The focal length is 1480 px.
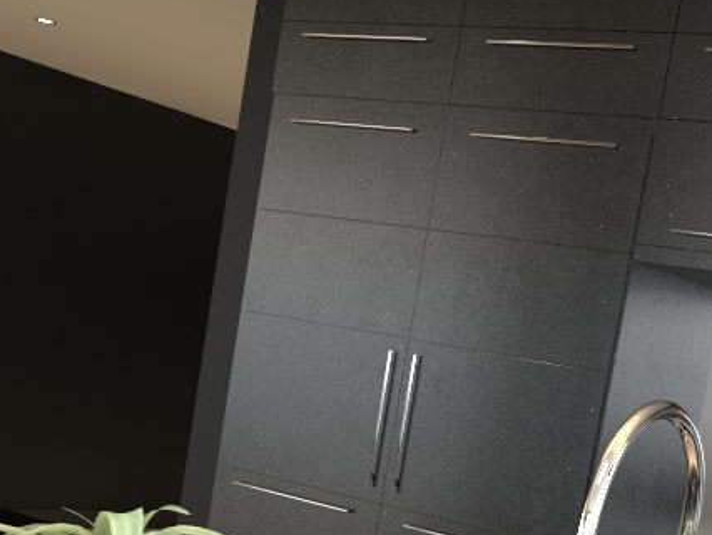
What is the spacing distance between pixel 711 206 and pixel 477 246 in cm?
76

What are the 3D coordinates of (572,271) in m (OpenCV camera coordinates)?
(0.63, 0.01, 4.34)

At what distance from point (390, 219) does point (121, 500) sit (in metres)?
5.52

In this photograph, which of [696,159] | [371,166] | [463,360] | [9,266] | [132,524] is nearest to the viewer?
[132,524]

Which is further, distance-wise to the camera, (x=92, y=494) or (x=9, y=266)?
(x=92, y=494)

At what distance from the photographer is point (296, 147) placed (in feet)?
16.5

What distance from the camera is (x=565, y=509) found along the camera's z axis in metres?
4.24

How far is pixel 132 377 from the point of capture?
9741 mm

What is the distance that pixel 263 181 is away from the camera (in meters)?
5.09

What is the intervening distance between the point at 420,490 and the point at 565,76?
1.30 m

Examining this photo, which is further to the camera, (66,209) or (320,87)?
(66,209)

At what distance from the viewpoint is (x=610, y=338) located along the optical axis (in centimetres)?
423

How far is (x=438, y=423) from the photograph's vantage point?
14.9 ft

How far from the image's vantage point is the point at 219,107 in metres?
9.42

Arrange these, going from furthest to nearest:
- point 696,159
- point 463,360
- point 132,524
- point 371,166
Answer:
point 371,166
point 463,360
point 696,159
point 132,524

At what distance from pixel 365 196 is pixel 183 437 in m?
5.64

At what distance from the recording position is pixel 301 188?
4.99m

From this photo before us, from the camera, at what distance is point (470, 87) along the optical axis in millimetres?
4647

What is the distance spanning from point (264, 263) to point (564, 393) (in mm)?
1233

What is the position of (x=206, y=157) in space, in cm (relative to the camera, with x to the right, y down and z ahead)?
(-98, -70, 1012)

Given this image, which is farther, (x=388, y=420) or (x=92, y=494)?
(x=92, y=494)

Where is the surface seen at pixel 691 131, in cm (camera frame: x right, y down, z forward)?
(93, -37, 419)

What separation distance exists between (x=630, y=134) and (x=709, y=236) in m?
0.40
